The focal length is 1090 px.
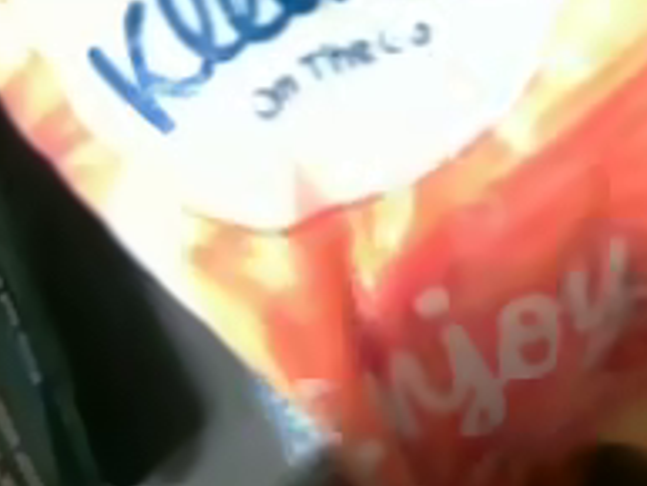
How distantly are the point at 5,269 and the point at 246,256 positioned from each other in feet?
0.102

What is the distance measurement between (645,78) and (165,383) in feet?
0.200

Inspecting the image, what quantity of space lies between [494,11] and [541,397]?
0.029m

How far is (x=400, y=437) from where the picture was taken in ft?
0.267

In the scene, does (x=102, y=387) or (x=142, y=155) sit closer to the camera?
(x=142, y=155)

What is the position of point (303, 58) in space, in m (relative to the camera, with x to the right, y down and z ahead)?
(-0.001, -0.014, 0.080)

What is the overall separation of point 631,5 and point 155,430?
68mm

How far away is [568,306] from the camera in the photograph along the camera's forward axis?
8.1 cm

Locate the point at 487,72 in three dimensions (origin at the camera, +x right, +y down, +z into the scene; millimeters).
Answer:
(12, -12, 78)

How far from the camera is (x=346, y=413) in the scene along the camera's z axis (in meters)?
0.081

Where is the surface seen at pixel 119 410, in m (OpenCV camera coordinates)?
(-0.020, 0.017, 0.117)

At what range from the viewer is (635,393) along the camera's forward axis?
8.4 cm

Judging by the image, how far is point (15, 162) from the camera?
0.366 ft

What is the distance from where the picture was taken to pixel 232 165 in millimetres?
82

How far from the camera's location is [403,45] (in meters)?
0.078

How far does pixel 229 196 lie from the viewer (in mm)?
82

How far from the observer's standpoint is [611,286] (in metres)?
0.081

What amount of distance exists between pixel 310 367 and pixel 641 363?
2.5 centimetres

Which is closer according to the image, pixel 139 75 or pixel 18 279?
pixel 139 75

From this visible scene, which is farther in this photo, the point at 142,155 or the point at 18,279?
the point at 18,279
